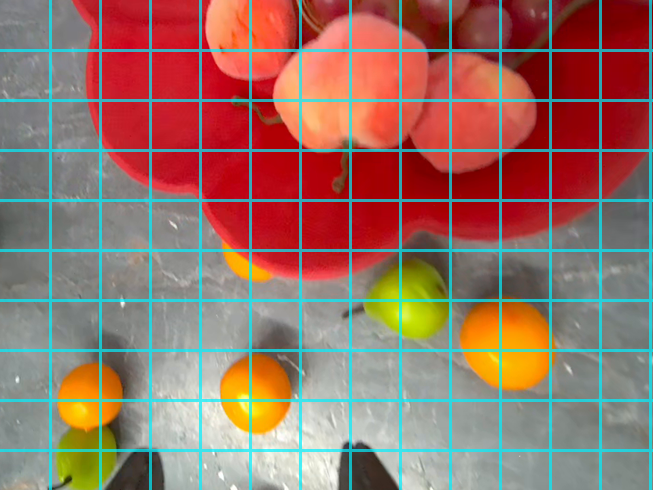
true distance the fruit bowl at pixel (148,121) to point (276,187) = 66 mm
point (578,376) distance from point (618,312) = 28 mm
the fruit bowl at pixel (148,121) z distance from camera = 195 mm
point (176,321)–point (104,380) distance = 47 mm
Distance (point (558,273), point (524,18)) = 96 mm
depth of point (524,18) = 167 mm
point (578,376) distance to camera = 207 mm
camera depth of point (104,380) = 230 mm
